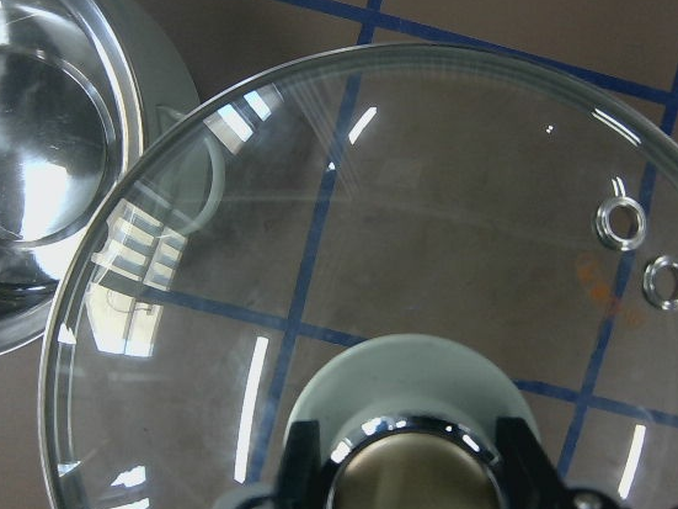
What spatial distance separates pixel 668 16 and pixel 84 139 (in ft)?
1.395

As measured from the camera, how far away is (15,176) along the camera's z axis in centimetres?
39.7

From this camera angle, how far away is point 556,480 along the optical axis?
12.1 cm

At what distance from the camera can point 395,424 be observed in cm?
13.9

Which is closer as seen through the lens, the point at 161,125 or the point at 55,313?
the point at 55,313

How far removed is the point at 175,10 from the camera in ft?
1.349

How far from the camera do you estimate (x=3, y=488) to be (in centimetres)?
46.5

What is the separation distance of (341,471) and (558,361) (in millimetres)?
331

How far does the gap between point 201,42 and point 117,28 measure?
0.131 m

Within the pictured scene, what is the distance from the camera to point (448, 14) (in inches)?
15.94

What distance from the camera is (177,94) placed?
13.37 inches

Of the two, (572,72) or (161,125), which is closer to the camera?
(161,125)

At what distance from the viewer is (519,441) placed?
0.139 metres

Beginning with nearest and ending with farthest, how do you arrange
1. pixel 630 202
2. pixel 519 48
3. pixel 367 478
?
pixel 367 478
pixel 630 202
pixel 519 48

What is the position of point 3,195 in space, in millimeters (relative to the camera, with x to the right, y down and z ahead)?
(-228, -40, 397)

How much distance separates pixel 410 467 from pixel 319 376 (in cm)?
4.2

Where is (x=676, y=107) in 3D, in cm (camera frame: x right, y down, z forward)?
(25.2, -10.9, 40.8)

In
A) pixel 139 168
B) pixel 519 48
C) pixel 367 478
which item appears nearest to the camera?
pixel 367 478

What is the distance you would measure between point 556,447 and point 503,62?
14.03 inches

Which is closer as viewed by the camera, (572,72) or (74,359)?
(74,359)

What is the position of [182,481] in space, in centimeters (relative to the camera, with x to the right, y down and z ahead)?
(-6.4, 9.4, 24.1)

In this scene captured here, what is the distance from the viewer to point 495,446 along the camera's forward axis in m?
0.138

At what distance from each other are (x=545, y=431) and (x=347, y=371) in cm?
36.2
